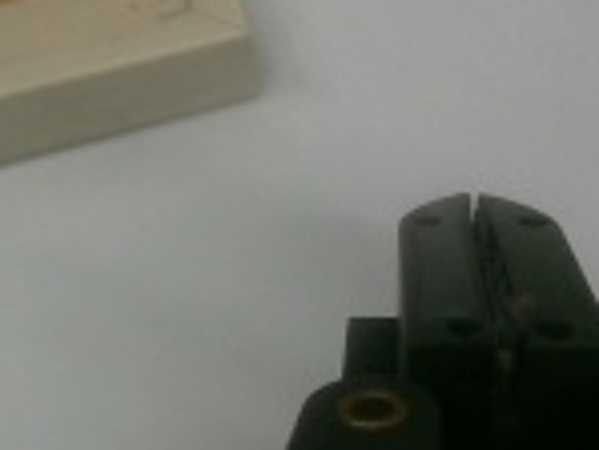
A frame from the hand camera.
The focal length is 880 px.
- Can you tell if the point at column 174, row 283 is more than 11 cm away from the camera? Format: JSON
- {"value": true}
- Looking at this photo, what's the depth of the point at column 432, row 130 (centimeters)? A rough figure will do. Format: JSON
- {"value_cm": 18}
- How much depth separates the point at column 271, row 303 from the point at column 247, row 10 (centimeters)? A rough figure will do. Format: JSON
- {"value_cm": 4}
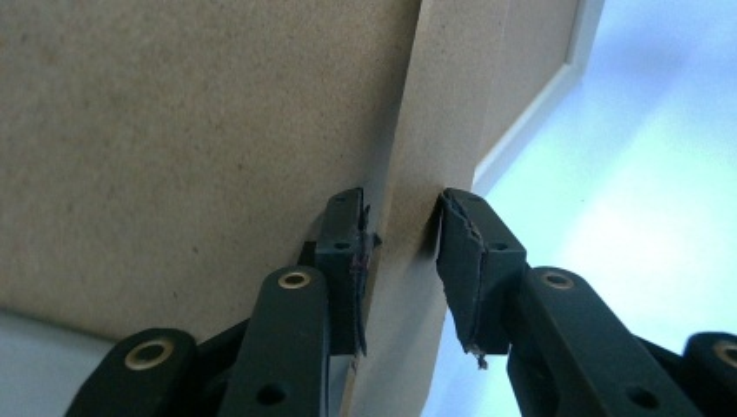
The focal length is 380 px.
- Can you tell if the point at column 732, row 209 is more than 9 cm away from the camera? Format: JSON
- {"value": true}
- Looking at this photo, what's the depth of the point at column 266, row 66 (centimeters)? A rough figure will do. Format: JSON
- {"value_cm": 10}
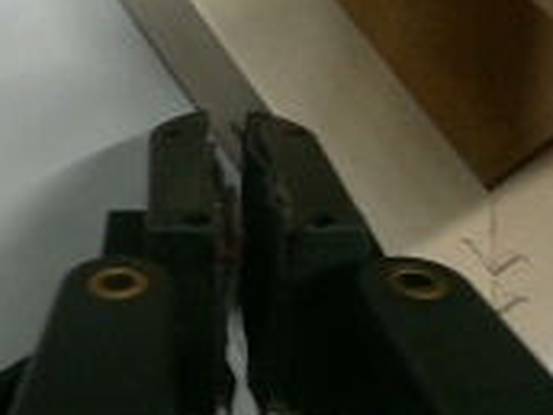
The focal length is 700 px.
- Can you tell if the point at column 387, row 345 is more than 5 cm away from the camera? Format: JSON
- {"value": true}
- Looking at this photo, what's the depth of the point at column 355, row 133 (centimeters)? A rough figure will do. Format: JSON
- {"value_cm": 12}
